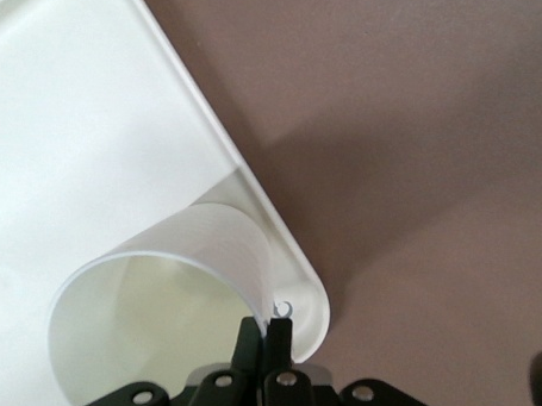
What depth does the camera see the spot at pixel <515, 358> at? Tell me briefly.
The spot at pixel <515, 358> sits about 23.9 cm away.

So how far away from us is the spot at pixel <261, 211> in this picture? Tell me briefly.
I'd say 22.6 cm.

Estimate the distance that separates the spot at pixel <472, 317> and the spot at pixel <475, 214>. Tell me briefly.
Roughly 5.6 cm in a straight line.

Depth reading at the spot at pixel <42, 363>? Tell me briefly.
The spot at pixel <42, 363> sits about 26.7 cm away.

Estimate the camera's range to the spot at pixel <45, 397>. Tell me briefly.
Close to 27.4 cm.

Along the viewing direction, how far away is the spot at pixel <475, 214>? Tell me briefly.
21.9 cm.

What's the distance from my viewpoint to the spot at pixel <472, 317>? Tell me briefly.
Close to 23.5 cm.

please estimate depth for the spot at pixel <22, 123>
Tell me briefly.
Close to 22.8 cm.

